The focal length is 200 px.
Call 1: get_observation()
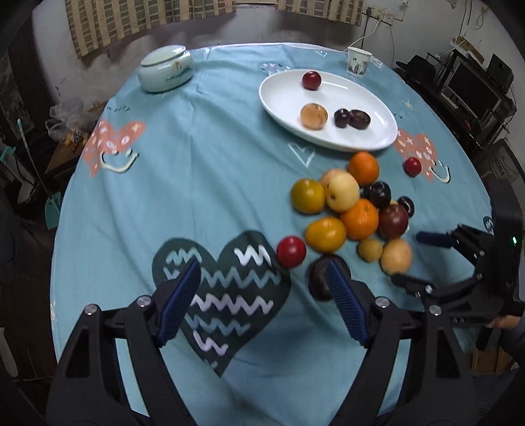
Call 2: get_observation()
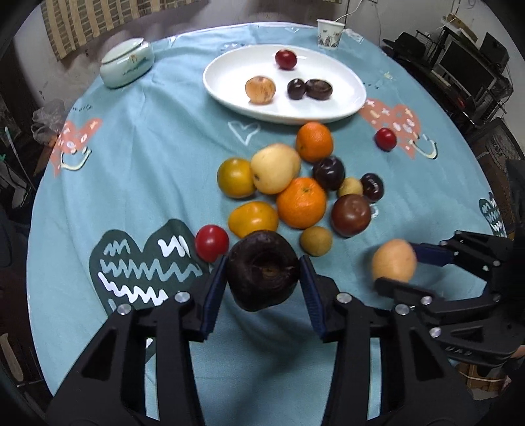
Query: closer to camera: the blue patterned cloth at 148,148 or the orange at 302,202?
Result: orange
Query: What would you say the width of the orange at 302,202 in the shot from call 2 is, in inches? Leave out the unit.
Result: 1.8
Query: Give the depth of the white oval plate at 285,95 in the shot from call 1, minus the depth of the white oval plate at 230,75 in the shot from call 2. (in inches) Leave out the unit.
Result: 2.0
